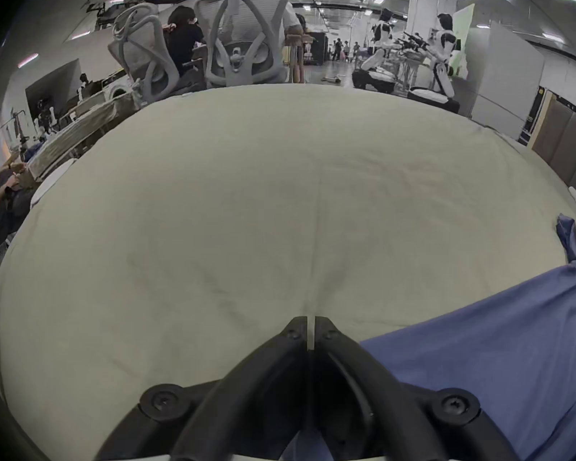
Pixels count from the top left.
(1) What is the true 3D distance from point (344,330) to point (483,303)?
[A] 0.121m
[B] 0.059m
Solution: A
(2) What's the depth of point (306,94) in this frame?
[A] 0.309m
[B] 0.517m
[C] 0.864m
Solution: B
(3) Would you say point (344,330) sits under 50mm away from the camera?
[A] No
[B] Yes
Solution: A
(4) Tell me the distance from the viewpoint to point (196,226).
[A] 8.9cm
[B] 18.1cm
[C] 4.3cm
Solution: B
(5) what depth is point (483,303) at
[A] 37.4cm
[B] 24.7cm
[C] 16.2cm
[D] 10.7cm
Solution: D
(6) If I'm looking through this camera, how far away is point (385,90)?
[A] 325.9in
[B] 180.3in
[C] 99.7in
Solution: C
